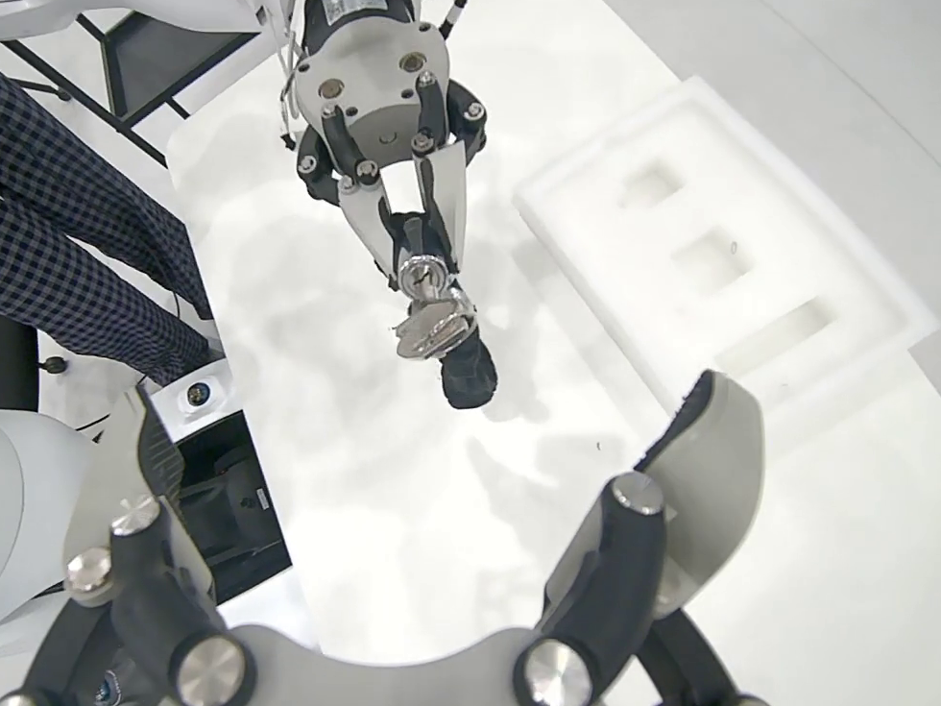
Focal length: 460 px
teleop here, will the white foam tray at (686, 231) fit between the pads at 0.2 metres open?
nope
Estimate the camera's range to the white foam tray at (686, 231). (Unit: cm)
Its depth is about 40.8 centimetres.
